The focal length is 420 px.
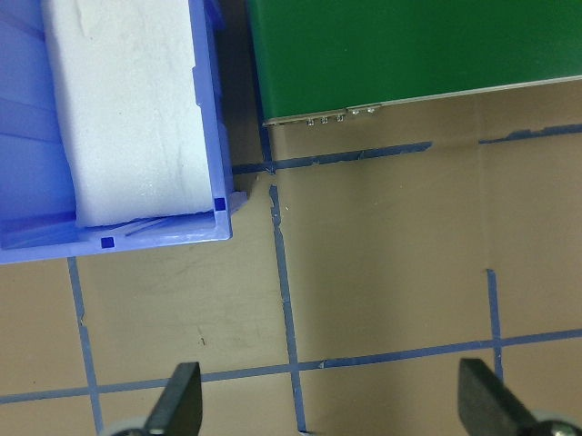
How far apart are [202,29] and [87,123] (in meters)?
0.184

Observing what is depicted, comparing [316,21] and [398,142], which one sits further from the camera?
[398,142]

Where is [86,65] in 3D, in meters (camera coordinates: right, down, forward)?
(-0.212, -0.158, 0.431)

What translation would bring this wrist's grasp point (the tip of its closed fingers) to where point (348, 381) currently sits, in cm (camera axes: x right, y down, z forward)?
(5.3, 13.4, 33.9)

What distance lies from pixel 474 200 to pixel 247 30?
0.316 meters

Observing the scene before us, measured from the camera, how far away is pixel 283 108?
0.397 meters

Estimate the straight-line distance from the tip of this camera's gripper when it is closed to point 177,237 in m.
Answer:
0.213

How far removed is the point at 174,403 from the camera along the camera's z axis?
0.118m

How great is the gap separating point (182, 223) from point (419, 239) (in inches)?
10.44

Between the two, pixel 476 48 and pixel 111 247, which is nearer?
pixel 111 247

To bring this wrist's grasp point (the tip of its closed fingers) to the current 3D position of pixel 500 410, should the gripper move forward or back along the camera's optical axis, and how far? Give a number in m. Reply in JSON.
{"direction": "back", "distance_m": 0.047}

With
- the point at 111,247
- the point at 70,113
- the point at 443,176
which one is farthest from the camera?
the point at 443,176

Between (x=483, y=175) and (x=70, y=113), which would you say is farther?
(x=483, y=175)

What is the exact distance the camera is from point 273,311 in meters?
0.491

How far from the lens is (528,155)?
0.475 m

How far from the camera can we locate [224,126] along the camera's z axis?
1.486 feet

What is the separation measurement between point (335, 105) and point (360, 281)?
204 millimetres

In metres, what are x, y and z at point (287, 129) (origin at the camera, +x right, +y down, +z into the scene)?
(-0.006, -0.101, 0.471)

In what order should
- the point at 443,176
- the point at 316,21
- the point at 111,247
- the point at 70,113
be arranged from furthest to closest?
the point at 443,176, the point at 70,113, the point at 316,21, the point at 111,247

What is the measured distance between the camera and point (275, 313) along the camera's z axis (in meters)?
0.491

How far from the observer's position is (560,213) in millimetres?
482

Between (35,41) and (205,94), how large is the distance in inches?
8.66

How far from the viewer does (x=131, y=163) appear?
440mm

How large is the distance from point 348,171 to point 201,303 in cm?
22.8

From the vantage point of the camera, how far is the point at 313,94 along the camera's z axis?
396mm

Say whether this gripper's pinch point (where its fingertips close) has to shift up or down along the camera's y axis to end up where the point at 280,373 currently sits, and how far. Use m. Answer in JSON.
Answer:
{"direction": "down", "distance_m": 0.125}

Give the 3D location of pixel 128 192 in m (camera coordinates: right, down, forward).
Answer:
(-0.173, -0.029, 0.443)
